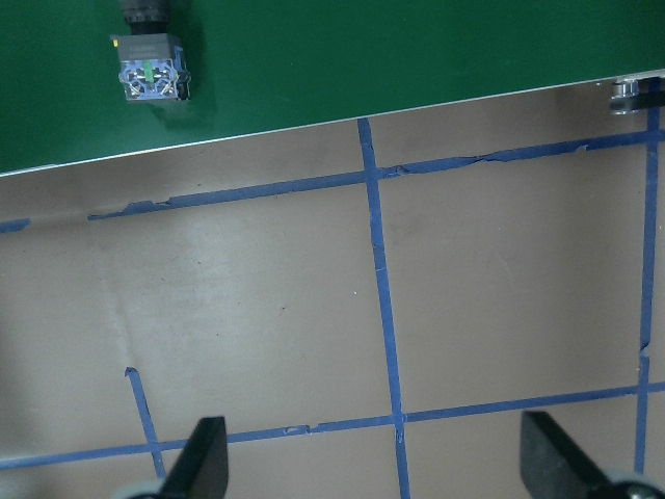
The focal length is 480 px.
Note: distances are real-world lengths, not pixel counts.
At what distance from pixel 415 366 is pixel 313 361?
0.096 metres

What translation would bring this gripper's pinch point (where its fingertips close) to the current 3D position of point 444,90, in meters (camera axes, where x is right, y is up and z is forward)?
(0.059, 0.163, 0.160)

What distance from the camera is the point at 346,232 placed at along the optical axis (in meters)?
0.421

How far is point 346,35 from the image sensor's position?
0.314 meters

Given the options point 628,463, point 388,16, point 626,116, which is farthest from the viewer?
point 628,463

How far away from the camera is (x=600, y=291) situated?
0.435 m

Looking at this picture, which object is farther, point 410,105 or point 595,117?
point 595,117

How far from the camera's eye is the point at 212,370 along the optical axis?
45.5 cm

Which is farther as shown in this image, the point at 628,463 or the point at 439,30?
the point at 628,463

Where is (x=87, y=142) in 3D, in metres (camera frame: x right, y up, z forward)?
(-0.174, 0.072, 0.332)

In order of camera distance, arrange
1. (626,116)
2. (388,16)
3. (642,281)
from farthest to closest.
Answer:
(642,281), (626,116), (388,16)

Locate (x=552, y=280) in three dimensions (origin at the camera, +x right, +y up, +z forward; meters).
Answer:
(0.192, -0.030, 0.432)

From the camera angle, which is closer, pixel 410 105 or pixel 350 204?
pixel 410 105

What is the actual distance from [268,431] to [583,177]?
1.225 feet

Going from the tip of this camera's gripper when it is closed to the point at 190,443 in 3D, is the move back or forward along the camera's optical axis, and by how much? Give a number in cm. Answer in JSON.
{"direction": "back", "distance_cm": 3.3}

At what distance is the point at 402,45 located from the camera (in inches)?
12.41

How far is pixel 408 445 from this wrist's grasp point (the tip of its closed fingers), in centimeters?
35.1

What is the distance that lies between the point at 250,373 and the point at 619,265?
1.153 feet

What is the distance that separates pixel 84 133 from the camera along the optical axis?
330 mm

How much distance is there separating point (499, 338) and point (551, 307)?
5.5 cm

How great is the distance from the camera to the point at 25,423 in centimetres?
47.0

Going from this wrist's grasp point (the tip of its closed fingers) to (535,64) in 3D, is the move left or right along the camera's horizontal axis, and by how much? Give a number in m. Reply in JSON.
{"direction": "right", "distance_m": 0.119}

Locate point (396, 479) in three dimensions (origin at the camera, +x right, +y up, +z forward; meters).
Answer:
(0.059, -0.237, 0.487)

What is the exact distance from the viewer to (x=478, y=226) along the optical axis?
419 millimetres

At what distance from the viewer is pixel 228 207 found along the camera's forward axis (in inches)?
16.32

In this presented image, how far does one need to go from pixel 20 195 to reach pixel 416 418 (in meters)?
0.413

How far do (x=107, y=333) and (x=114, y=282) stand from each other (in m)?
0.052
